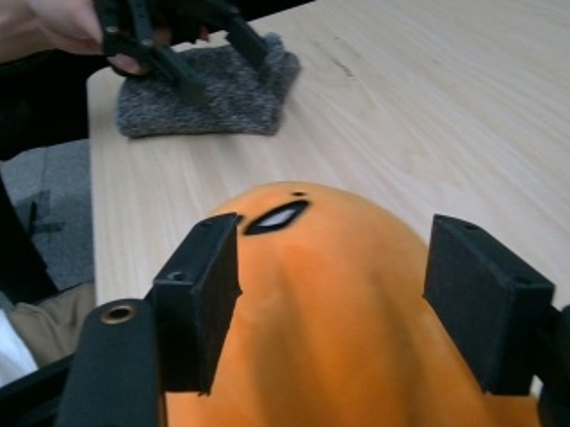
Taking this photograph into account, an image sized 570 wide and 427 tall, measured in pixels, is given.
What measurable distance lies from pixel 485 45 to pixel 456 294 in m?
0.392

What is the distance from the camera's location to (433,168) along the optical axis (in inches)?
11.26

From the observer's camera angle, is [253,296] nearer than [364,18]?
Yes

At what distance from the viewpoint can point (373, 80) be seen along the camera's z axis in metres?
0.376

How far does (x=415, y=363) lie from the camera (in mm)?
111

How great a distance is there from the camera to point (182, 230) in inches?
11.33

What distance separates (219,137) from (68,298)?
0.211m

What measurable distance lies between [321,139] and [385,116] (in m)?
0.061

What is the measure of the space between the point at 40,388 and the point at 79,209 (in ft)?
4.824

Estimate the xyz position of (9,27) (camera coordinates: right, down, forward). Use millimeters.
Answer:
(-234, -159, 333)

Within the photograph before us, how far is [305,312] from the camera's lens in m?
0.116

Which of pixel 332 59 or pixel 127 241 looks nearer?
pixel 127 241

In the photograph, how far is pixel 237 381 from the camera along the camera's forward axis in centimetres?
11.2

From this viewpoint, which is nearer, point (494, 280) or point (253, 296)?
point (494, 280)

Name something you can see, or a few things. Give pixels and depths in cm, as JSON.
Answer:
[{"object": "toy", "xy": [337, 301], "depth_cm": 11.5}]

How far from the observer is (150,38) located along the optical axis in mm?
267

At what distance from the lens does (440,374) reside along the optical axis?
10.7 cm

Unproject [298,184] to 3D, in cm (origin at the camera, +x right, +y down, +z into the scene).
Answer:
(0.6, -1.3, 17.0)
